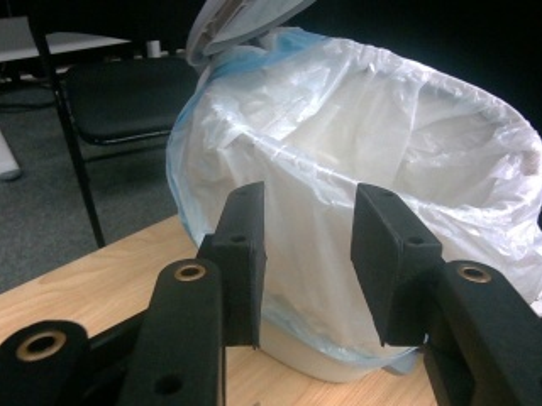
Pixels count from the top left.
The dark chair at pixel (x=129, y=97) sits 97.7 centimeters from the camera.
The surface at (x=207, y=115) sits 21.2 centimeters from the camera.
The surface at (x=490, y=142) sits 25.6 centimeters from the camera.
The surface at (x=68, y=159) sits 143.7 centimeters from the camera.
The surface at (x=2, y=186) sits 129.6 centimeters from the camera.
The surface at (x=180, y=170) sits 26.1 centimeters from the camera.
